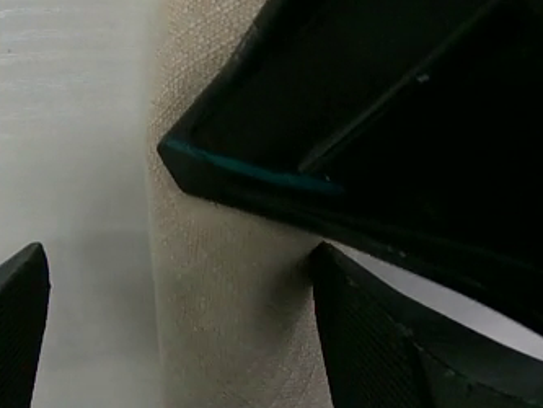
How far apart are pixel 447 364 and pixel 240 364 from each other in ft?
0.288

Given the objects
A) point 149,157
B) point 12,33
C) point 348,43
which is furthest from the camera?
point 149,157

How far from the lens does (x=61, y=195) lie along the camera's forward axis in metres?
0.153

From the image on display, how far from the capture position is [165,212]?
15.9 centimetres

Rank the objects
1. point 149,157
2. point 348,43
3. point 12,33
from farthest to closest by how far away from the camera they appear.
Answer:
point 149,157, point 12,33, point 348,43

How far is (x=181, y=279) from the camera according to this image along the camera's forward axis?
16.1 centimetres

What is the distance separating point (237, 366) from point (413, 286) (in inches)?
2.50

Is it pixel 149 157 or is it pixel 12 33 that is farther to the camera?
pixel 149 157

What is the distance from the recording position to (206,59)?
146mm

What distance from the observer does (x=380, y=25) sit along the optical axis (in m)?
0.090

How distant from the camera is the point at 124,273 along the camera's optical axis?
0.166 metres

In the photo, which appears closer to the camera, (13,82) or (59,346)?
(13,82)

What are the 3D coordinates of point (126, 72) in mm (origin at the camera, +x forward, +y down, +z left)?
(149, -32, 35)

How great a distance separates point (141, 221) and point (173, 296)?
2.1cm

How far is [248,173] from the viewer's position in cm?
11.8

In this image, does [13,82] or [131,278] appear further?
[131,278]

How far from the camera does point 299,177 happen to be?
0.112 meters

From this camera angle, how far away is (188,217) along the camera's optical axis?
156mm

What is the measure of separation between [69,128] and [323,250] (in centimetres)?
6.6

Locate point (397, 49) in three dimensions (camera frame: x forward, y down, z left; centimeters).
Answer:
(8.9, -2.1, -1.7)

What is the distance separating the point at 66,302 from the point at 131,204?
0.103 ft

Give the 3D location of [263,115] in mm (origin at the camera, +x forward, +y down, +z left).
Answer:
(111, -16, 2)

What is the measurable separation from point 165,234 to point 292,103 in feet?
0.218
